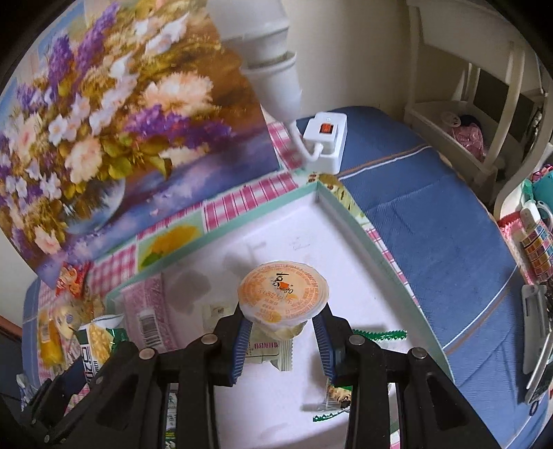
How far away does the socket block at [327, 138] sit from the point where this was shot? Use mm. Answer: About 215 mm
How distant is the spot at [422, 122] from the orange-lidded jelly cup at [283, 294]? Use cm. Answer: About 41.6 cm
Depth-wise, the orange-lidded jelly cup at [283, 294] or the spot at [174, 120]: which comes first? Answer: The orange-lidded jelly cup at [283, 294]
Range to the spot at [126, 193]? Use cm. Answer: About 22.8 cm
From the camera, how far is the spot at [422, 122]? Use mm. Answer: About 290 mm
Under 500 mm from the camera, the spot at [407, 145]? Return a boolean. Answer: True
